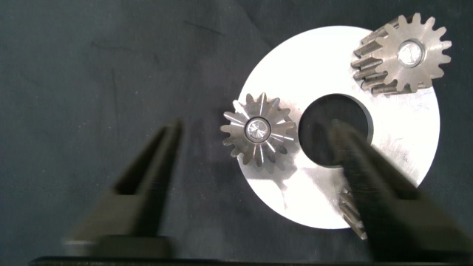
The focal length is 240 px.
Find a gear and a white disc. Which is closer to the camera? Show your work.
Gear: pixel (401, 56), depth ≈ 13.0 cm
White disc: pixel (304, 72), depth ≈ 15.7 cm
Comparison: 13.0 < 15.7
Closer to the camera: gear
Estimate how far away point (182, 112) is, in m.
0.170
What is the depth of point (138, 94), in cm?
17.0
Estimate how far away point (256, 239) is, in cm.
17.8
